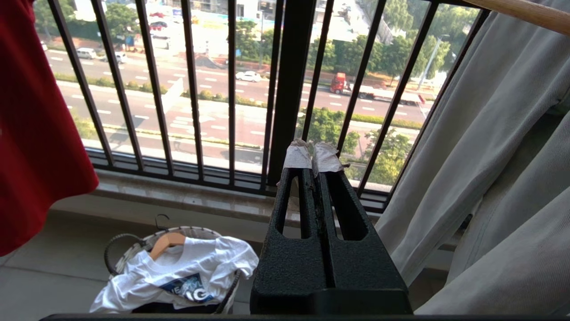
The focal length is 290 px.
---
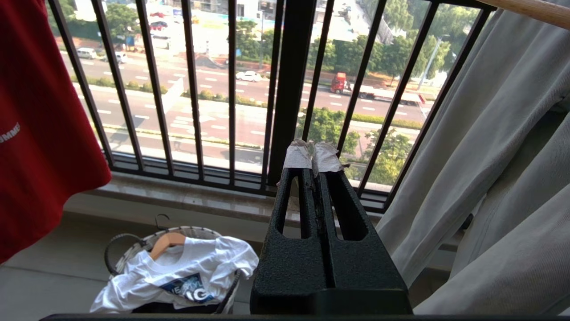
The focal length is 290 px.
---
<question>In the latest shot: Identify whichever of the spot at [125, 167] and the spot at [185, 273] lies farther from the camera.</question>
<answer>the spot at [125, 167]</answer>
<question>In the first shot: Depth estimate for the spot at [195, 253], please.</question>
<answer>approx. 902 millimeters</answer>
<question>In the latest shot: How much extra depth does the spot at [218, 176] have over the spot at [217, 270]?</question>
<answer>approx. 859 millimeters</answer>
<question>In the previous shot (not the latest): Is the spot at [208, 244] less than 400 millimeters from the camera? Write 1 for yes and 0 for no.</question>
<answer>0</answer>
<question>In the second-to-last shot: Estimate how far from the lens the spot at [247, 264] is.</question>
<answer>approx. 857 millimeters</answer>
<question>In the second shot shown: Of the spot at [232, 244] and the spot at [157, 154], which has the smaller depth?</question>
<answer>the spot at [232, 244]</answer>
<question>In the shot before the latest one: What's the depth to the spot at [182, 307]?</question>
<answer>approx. 801 millimeters</answer>
